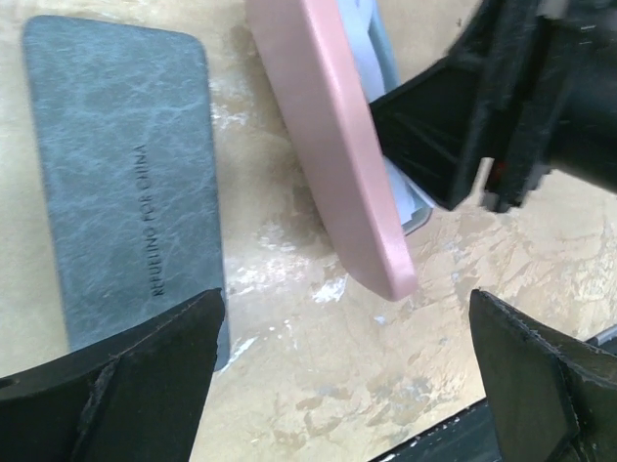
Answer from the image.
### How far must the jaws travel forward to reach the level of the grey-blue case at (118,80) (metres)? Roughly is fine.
Approximately 0.08 metres.

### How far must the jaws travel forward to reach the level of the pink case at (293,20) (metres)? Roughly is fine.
Approximately 0.09 metres.

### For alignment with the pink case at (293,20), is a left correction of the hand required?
yes

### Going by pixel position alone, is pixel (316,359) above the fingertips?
No.

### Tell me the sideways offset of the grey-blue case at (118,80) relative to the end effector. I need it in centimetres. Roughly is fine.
Should be 9 centimetres left.

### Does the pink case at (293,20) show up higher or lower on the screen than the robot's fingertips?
The pink case at (293,20) is higher in the photo.

